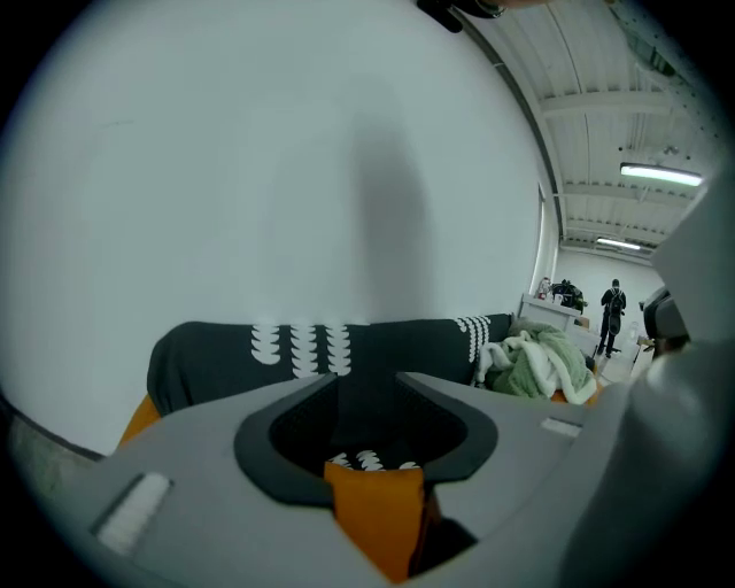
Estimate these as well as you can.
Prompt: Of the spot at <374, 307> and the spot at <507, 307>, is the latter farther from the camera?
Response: Yes.

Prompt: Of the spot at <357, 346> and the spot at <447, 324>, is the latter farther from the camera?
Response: Yes.

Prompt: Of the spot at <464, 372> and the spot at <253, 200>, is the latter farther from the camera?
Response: No.

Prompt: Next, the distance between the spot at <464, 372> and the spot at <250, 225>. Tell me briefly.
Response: Measured point to point, the spot at <464, 372> and the spot at <250, 225> are 72.5 cm apart.

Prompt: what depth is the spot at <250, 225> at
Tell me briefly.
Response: Looking through the camera, the spot at <250, 225> is about 24.7 cm away.

